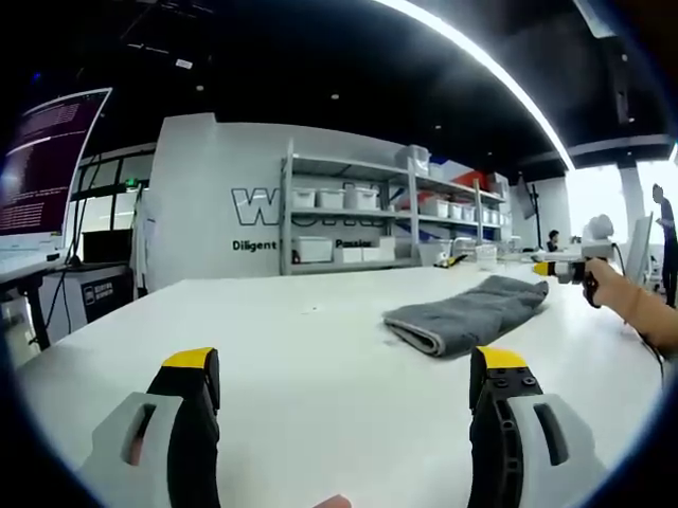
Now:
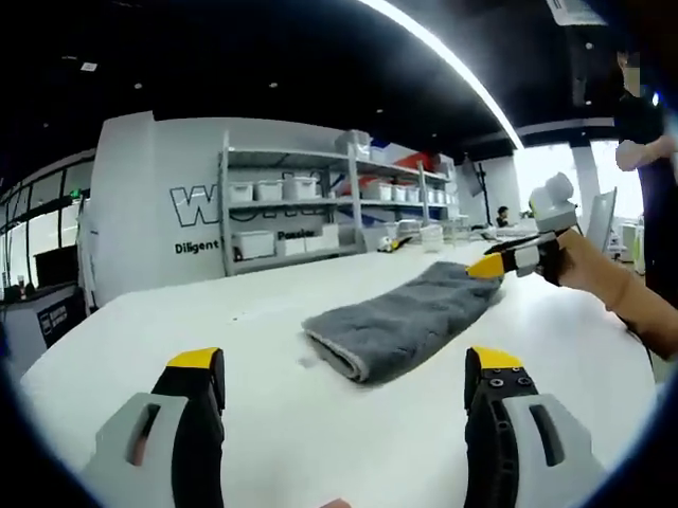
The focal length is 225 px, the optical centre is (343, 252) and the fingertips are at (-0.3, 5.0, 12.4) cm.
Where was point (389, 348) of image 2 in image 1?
[460, 332]
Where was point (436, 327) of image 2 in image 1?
[493, 322]
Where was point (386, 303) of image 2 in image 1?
[451, 303]
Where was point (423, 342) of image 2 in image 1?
[484, 331]
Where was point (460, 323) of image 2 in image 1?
[510, 322]
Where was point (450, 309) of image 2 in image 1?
[504, 310]
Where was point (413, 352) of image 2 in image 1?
[477, 338]
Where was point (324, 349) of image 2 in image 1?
[404, 333]
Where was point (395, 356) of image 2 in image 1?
[465, 338]
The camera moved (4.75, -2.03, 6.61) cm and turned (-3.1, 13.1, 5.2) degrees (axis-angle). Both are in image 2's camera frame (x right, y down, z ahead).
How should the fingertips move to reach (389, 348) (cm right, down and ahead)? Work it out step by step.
In image 1: (460, 332)
Lens distortion: noticeable, but triangulation still works here
Without the rotation = (460, 332) rotated by (3.1, -13.1, -5.2) degrees = (405, 305)
Disparity in y = 305 − 348 = -43 px
Pixels from centre = 305 − 252 = 53 px
Depth = (focal length × move down − pixels from centre × move ahead) / disparity = (225 × (-2.03) − 53 × 6.61) / (-43) = (-456.75 − 350.33) / (-43) = -807.08 / (-43) = 18.8 cm
Right of the camera ≈ 4.2 cm
Down from the camera ≈ 8.8 cm
Offset = (right, down, depth) − fingertips = (4.2, 8.8, 18.8) − (-0.3, 5.0, 12.4) = (4.5, 3.8, 6.4) cm
Would the fingertips close on that exact spot? no
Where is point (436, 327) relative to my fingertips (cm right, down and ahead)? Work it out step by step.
In image 1: (493, 322)
Lens distortion: too large to triangulate
Depth ≈ 23.3 cm
Right of the camera ≈ 10.8 cm
Down from the camera ≈ 8.7 cm
Offset = (right, down, depth) − fingertips = (10.8, 8.7, 23.3) − (-0.3, 5.0, 12.4) = (11.1, 3.7, 10.9) cm
Would the fingertips close on that exact spot? no
